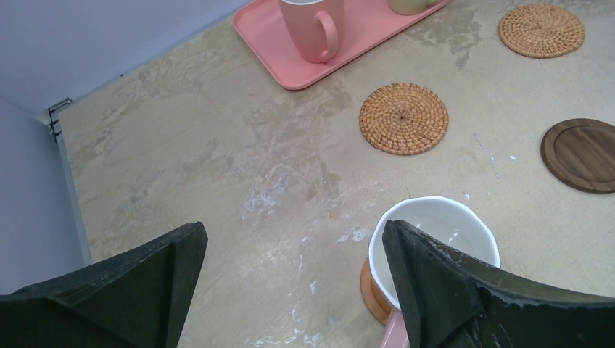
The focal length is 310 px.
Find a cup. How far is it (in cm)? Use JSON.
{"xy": [312, 16], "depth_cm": 36.9}
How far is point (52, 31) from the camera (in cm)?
45.9
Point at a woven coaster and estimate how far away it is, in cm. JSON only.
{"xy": [541, 28], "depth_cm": 41.1}
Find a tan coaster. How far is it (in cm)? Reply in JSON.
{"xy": [404, 115], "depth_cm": 38.8}
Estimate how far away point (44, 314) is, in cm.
6.1
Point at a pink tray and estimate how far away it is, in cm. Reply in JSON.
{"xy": [374, 23], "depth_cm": 47.0}
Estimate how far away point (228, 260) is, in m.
0.35
